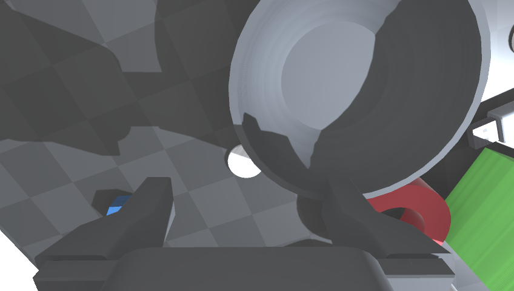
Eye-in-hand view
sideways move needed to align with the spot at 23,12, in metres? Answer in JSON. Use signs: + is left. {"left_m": 0.092}
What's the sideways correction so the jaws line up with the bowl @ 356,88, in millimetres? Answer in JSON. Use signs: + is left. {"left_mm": -50}
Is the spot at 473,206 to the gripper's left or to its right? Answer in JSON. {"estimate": "right"}
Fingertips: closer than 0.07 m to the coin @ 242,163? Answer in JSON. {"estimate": true}
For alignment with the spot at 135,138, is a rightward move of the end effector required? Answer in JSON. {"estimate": false}
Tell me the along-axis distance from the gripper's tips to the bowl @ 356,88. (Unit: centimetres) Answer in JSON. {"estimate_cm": 2.9}
